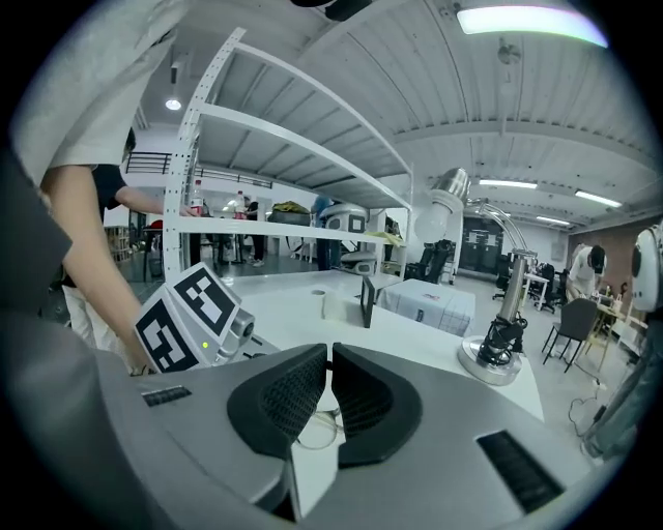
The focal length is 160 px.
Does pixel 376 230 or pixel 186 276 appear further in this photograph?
pixel 376 230

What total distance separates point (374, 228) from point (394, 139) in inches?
66.99

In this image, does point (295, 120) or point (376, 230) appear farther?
point (376, 230)

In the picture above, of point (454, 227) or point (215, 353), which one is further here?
point (454, 227)

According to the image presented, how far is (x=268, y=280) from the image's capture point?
108.6cm

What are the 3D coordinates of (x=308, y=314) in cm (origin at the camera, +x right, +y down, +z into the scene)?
(-6.9, 14.8, 44.9)

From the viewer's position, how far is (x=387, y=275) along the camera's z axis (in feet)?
5.819

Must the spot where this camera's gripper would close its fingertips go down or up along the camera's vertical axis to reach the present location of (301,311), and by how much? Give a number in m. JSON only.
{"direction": "down", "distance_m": 0.091}

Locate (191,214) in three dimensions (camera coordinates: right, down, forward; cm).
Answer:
(-70.2, -24.8, 60.8)

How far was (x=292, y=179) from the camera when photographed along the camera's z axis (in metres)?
1.153

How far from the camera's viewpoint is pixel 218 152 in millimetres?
655

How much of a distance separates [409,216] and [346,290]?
122.5 centimetres

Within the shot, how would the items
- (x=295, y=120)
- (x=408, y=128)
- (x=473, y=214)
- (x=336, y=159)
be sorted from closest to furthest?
(x=336, y=159) → (x=295, y=120) → (x=408, y=128) → (x=473, y=214)

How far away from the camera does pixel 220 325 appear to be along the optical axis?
0.110 m

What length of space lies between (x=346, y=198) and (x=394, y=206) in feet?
1.880

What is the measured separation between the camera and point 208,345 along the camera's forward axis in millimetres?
89

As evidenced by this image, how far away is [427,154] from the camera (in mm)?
2475

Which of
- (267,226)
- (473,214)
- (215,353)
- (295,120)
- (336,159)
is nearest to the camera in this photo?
(215,353)

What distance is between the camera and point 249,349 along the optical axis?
0.491 feet

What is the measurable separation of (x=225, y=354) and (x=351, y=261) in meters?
1.606

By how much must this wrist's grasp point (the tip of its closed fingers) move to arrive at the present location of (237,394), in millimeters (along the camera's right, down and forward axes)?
(-27, -6, -65)

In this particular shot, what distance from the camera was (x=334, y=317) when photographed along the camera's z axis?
1.376ft

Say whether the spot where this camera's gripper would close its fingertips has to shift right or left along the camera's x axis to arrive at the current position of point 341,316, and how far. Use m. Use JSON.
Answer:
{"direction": "right", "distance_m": 0.035}

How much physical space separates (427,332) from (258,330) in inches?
17.24

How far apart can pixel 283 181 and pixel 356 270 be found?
1079mm

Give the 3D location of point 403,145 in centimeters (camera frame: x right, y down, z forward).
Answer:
(132.1, -218.2, 230.9)

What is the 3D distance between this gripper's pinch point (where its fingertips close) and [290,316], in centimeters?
35.3
